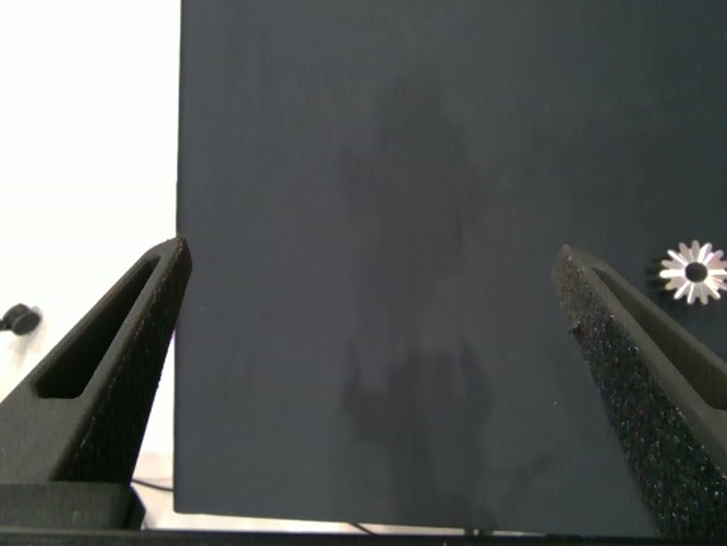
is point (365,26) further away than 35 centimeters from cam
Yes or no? yes
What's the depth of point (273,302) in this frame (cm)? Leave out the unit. 47.4
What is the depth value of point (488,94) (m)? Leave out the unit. 0.469
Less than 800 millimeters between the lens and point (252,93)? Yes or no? yes
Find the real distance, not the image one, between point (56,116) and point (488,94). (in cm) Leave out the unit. 142.7
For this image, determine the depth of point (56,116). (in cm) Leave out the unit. 140.3
